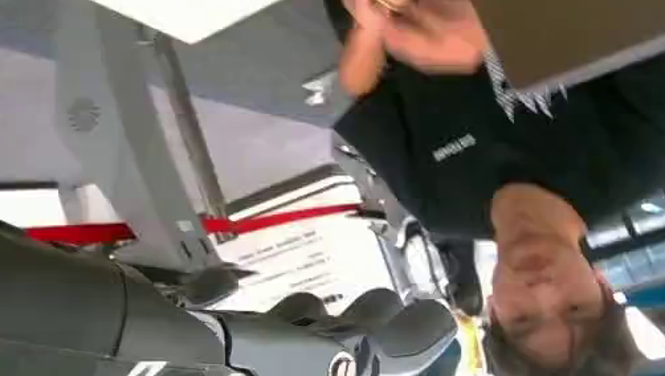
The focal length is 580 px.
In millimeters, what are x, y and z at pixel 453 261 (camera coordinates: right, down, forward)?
(433, 262, 2103)

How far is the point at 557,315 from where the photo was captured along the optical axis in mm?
785

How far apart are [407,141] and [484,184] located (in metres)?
0.156

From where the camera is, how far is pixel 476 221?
0.958 meters

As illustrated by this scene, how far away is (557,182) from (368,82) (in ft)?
1.149

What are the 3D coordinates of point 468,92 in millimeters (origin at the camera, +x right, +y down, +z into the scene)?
(215, -154, 920)

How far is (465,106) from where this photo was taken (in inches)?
36.38

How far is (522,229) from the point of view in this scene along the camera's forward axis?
85.4 centimetres

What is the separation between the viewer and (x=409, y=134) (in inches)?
39.37

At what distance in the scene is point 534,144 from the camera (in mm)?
879

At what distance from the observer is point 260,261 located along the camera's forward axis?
7.602 m

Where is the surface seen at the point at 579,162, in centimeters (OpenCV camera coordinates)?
(35.9, -3.9, 85.1)

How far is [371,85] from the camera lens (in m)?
1.013

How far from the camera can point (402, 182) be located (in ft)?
3.384
